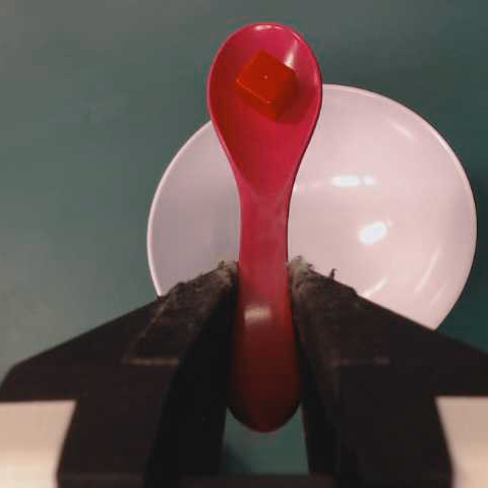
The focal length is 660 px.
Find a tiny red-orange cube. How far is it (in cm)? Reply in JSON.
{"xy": [265, 81], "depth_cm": 17.3}
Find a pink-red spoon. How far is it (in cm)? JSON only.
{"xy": [265, 147], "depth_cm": 17.4}
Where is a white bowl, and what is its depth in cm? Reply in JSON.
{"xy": [382, 214], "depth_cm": 36.6}
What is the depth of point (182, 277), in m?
0.328
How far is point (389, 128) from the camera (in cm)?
33.8
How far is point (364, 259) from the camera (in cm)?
36.4
